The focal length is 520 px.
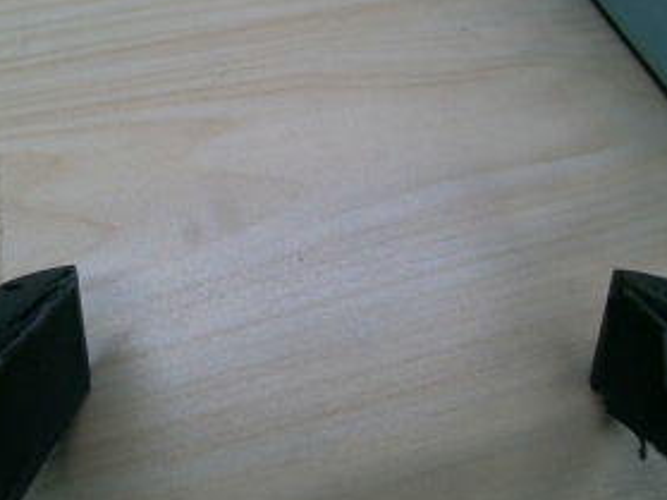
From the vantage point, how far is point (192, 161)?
116 mm

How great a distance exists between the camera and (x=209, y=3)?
0.14 meters

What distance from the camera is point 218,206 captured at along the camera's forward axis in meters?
0.11

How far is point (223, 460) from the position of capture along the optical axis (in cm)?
8.8

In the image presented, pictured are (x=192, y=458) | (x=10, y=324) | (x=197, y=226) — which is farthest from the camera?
(x=197, y=226)

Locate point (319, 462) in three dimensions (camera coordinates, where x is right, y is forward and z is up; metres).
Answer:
(-0.003, 0.089, -0.037)

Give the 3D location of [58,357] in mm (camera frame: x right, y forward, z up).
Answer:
(-41, 73, -16)

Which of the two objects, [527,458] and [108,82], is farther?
[108,82]

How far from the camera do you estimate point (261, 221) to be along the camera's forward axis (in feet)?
0.36

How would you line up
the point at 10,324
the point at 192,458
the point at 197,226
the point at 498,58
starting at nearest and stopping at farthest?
the point at 10,324
the point at 192,458
the point at 197,226
the point at 498,58

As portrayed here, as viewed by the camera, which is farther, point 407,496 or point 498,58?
point 498,58

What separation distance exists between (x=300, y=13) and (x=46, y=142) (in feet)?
0.24

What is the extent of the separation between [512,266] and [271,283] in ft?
0.16

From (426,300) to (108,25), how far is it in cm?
10.9

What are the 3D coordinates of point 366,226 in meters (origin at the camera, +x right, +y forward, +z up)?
(0.007, 0.112, 0.005)

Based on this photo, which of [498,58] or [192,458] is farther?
[498,58]

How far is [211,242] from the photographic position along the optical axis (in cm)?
10.8

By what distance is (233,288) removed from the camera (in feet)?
0.34

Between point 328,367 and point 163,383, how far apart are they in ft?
0.10

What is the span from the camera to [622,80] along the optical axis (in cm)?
13.6

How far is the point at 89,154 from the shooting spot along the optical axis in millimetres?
116

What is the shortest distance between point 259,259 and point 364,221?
0.02 metres

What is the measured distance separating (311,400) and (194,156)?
0.06m
